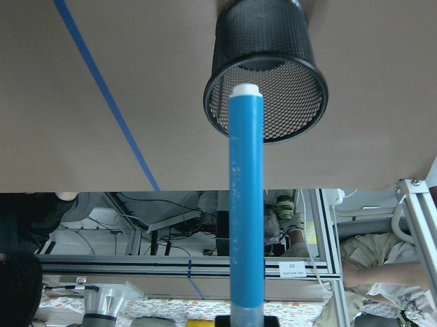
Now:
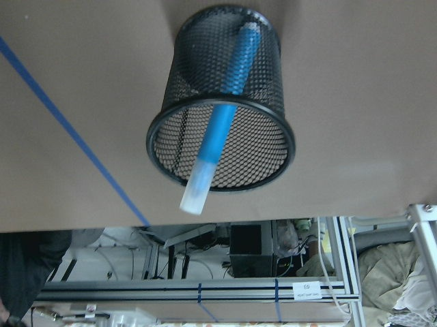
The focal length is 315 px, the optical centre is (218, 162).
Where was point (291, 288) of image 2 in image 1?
[278, 267]
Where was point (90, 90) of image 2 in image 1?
[133, 50]
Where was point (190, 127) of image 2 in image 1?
[225, 90]
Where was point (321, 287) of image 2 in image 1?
[305, 266]
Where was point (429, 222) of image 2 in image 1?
[417, 194]
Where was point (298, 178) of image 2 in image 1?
[305, 149]
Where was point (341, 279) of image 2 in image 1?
[324, 260]
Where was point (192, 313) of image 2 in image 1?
[180, 288]
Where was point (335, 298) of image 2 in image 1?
[319, 276]
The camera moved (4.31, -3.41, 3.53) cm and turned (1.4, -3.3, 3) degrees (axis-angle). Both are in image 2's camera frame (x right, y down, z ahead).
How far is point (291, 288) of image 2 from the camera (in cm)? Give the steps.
Same point in image 1: (278, 267)
Lens distortion: small
With the camera's turn undone = (278, 267) rotated by (-1.4, 3.3, -3) degrees = (303, 273)
Disparity in y = 273 − 288 = -15 px
Pixels from centre = 273 − 162 = 111 px
Depth = (focal length × move down − pixels from centre × move ahead) ÷ disparity = (315 × (-3.41) − 111 × 3.53) ÷ (-15) = (-1074.15 − 391.83) ÷ (-15) = -1465.98 ÷ (-15) = 97.7 cm
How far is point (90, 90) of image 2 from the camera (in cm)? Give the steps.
Same point in image 1: (133, 50)
Lens distortion: small
With the camera's turn undone = (133, 50) rotated by (-1.4, 3.3, -3) degrees = (147, 64)
Disparity in x = 147 − 90 = 57 px
Pixels from centre = 147 − 218 = -71 px
Depth = (focal length × move right − pixels from centre × move ahead) ÷ disparity = (315 × 4.31 − (-71) × 3.53) ÷ 57 = (1357.65 − (-250.63)) ÷ 57 = 1608.28 ÷ 57 = 28.2 cm
